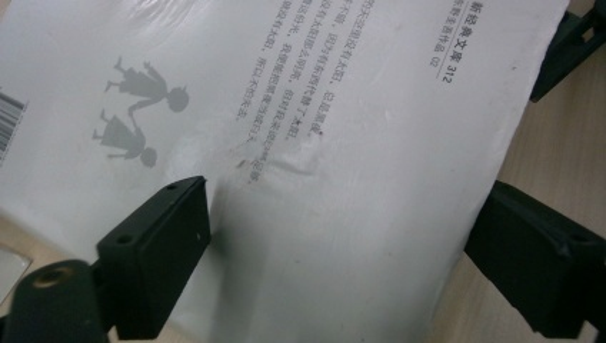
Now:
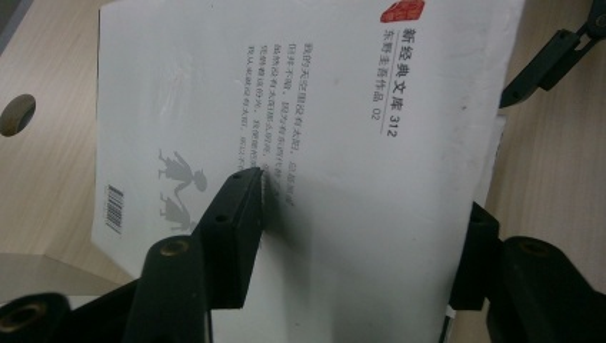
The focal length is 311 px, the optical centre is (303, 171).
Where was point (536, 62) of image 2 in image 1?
moved
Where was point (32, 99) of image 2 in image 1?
out of view
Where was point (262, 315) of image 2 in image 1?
hidden
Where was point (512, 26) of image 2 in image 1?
moved
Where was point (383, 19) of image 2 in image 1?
out of view
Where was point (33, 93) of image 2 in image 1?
out of view
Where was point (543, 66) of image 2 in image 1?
moved
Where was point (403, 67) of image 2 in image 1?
moved
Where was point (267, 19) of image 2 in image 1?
out of view
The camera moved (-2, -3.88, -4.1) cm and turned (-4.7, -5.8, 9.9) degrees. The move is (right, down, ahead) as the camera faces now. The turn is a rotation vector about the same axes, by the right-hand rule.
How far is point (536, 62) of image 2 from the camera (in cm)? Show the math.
In image 1: it moved, so can't triangulate
Depth: about 13.5 cm
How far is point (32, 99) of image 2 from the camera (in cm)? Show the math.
In image 1: out of view, so can't triangulate
Depth: about 32.6 cm
